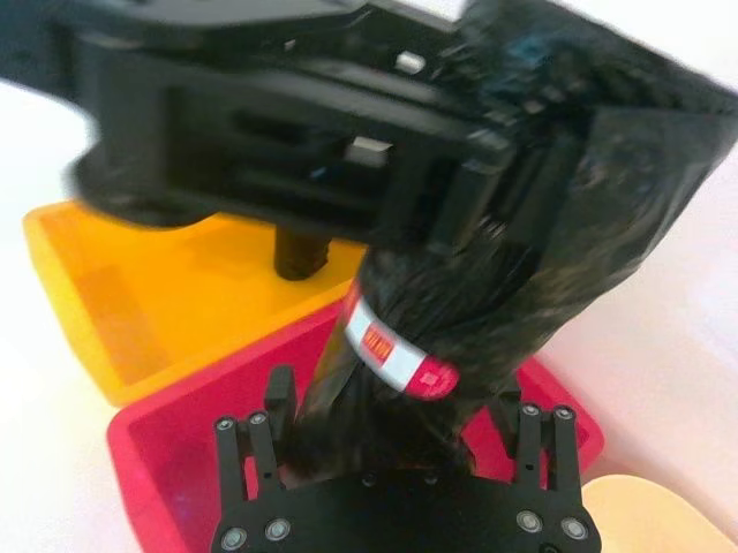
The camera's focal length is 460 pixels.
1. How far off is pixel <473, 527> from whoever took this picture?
Pixel <473, 527> sits about 9.8 cm away.
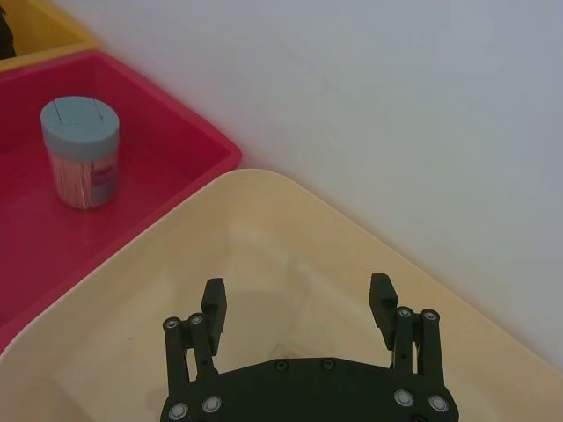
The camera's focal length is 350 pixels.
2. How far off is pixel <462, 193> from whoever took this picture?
Pixel <462, 193> sits about 25.4 cm away.
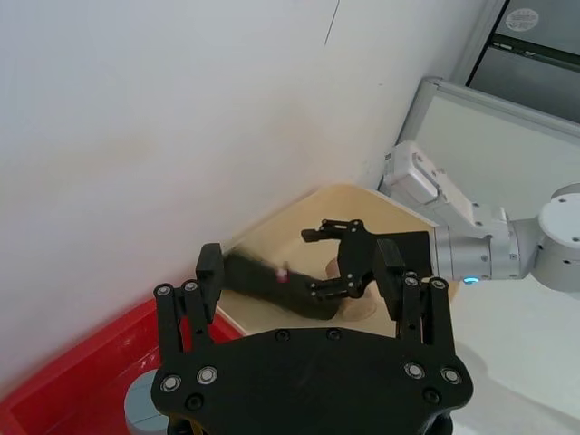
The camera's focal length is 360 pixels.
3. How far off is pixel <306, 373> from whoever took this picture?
Pixel <306, 373> sits about 10.3 cm away.
